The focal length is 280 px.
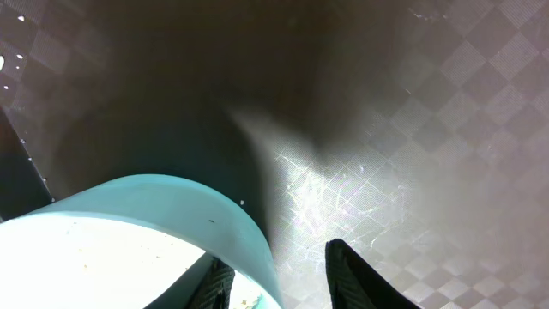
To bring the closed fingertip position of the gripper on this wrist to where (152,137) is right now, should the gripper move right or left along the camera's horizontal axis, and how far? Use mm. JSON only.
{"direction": "left", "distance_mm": 50}

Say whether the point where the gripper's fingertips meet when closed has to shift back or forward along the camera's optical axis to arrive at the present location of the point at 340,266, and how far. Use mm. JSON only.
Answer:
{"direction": "back", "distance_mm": 19}

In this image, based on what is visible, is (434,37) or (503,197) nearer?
(434,37)

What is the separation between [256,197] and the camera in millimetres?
125

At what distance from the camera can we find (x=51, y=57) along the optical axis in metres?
0.10

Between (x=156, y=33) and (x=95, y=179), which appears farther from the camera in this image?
(x=95, y=179)

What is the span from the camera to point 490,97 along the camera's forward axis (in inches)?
4.07

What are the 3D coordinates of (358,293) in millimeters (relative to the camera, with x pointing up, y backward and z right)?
(-31, -61, 18)

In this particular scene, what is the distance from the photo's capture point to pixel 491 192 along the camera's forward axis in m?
0.12

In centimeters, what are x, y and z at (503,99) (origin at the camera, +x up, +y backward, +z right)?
(2.1, -10.4, 8.5)

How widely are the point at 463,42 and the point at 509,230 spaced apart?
9.0 centimetres

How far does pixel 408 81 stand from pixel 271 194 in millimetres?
71

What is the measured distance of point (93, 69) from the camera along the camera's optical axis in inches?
4.11

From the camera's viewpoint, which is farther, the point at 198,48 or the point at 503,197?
the point at 503,197

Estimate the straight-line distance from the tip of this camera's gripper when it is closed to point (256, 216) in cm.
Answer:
3.5

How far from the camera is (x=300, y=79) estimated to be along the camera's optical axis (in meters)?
0.10

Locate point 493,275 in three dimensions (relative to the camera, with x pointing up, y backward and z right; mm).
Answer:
(-61, -138, 109)

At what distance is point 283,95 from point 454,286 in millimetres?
131

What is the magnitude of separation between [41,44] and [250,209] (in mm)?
102

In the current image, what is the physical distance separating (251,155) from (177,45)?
5.0 centimetres

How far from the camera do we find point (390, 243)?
13.2 centimetres

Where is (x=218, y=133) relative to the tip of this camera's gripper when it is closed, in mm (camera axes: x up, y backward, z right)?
(42, -18, -23)

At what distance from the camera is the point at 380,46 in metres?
0.10

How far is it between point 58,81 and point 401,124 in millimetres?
134

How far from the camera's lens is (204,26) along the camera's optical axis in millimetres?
97
